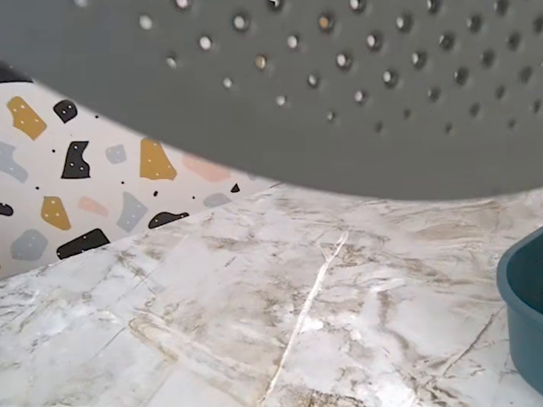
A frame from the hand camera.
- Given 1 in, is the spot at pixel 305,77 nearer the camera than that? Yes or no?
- No
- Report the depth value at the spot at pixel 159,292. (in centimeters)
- 47.6 cm
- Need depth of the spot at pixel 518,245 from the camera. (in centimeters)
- 30.6 cm
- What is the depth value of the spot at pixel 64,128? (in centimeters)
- 61.0 cm
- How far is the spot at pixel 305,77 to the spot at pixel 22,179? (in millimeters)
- 610 mm
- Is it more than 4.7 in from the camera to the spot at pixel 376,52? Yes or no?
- No
